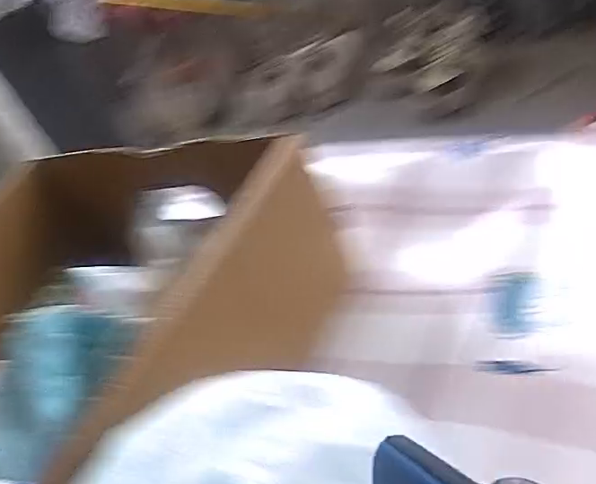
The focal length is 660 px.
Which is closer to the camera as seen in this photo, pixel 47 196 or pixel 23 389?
pixel 23 389

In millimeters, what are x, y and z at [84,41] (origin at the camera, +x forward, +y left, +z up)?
(1219, 395, 393)

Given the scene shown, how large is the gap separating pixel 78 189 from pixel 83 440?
326mm

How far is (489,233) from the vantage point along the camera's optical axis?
1.446 ft

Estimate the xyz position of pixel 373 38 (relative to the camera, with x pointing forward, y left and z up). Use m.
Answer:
(1.574, -0.194, 0.487)

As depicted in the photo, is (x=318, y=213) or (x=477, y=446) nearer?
(x=477, y=446)

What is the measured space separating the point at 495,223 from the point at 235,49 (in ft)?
4.750

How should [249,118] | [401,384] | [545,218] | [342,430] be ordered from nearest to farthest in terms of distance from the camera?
1. [342,430]
2. [401,384]
3. [545,218]
4. [249,118]

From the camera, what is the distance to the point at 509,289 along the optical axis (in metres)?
0.399

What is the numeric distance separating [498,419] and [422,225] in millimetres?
170

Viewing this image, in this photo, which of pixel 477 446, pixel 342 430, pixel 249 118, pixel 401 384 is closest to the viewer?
pixel 342 430

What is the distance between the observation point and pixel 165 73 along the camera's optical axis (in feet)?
5.705

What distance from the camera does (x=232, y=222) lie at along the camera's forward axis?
361mm

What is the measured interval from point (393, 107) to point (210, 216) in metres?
0.977

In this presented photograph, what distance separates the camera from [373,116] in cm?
139.5

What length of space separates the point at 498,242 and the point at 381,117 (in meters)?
0.979

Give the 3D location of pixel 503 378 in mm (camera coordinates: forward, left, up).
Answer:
(355, -114, -72)

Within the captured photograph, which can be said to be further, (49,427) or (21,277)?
(21,277)

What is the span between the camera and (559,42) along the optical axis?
4.400 feet

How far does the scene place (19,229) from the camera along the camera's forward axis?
1.771 ft

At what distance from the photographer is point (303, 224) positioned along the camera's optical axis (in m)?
0.403

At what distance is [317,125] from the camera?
1.448 m

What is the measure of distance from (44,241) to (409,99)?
3.254 feet
